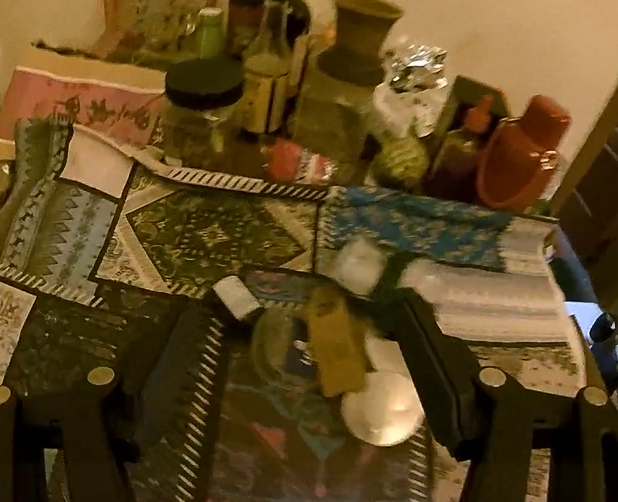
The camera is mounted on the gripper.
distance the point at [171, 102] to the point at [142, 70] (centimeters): 17.0
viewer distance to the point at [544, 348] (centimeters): 40.1
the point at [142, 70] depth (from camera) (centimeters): 46.6
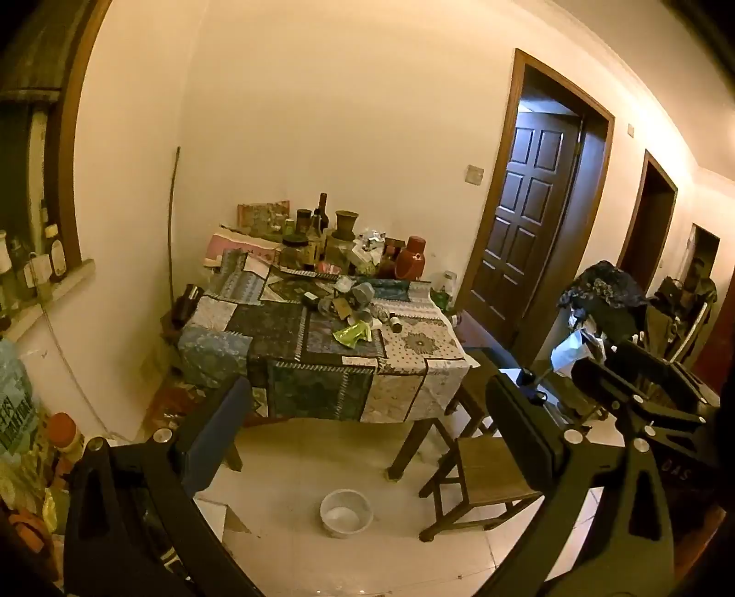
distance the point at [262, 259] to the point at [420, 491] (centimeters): 114.9
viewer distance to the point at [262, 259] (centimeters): 92.2
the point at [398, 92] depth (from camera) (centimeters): 100.1
